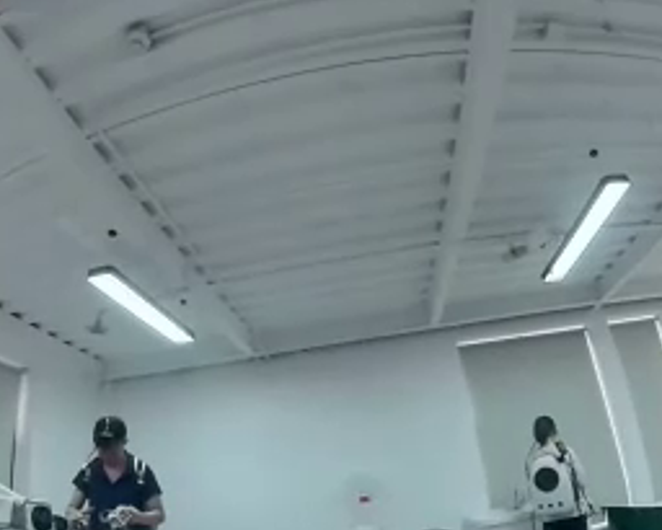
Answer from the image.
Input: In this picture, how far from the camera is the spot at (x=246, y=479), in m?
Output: Somewhere near 3.398 meters.
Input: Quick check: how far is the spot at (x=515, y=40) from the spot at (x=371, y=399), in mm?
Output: Estimated: 3130 millimeters.
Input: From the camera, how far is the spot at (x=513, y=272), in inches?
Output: Close to 139.0 inches.
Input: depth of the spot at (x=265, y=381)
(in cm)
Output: About 393.3 centimeters from the camera.
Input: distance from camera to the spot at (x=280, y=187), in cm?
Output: Roughly 239.9 centimeters from the viewpoint.
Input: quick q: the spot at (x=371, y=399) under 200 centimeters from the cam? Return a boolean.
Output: false
